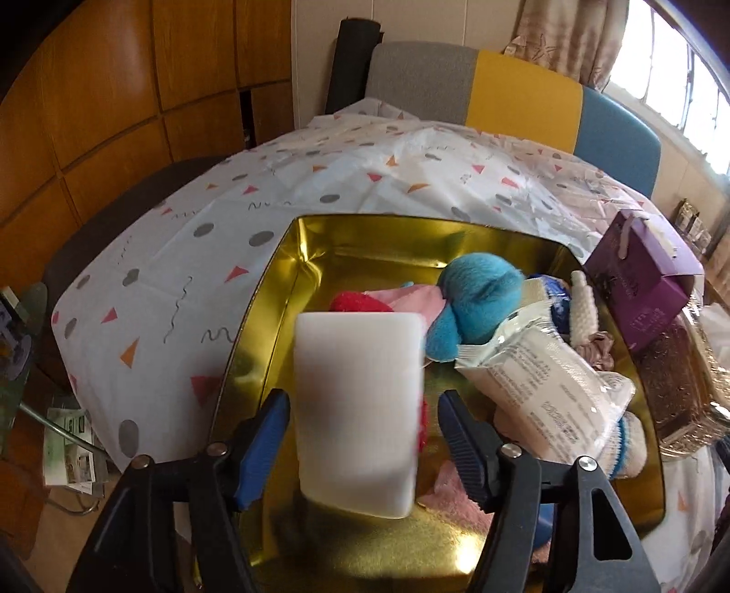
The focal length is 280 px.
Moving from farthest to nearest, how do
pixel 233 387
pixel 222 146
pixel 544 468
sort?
pixel 222 146 → pixel 233 387 → pixel 544 468

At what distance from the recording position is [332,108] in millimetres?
895

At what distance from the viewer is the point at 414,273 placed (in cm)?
26.0

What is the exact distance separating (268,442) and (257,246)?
0.25 metres

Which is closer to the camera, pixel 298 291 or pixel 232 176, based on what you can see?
pixel 298 291

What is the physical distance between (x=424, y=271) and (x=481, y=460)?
213 millimetres

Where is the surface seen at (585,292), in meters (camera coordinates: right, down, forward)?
(0.170, -0.020, 0.163)

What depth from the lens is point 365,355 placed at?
10.7cm

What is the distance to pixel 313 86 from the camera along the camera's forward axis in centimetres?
101.1

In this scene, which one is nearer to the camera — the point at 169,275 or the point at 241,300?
the point at 241,300

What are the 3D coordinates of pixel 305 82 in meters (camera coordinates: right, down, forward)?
(-0.287, -1.174, 1.002)

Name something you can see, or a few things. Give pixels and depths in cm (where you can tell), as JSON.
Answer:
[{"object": "gold tray", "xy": [274, 283], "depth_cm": 19.9}, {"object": "white foam block", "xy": [361, 378], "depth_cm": 10.7}, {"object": "ornate gold box", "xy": [679, 378]}, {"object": "purple box", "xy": [648, 283]}, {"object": "blue plush toy", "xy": [478, 301], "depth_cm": 15.3}, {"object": "white packet", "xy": [547, 387], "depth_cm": 12.2}]

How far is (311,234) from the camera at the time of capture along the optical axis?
0.25 m

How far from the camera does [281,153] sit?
19.96 inches

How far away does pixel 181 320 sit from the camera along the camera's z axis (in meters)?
0.22

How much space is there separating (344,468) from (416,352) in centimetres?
5.8

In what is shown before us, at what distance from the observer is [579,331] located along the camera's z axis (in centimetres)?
16.0

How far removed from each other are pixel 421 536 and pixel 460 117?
1015mm
